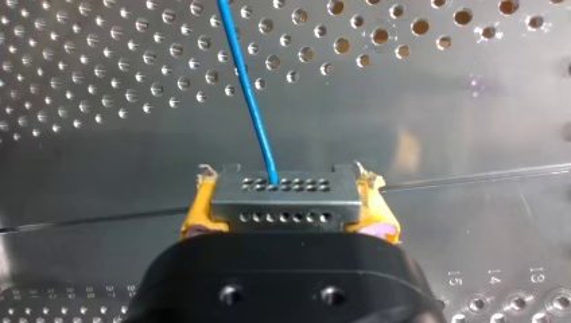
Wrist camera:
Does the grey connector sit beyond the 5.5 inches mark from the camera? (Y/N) N
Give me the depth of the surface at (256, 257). Depth: 3.2 inches.
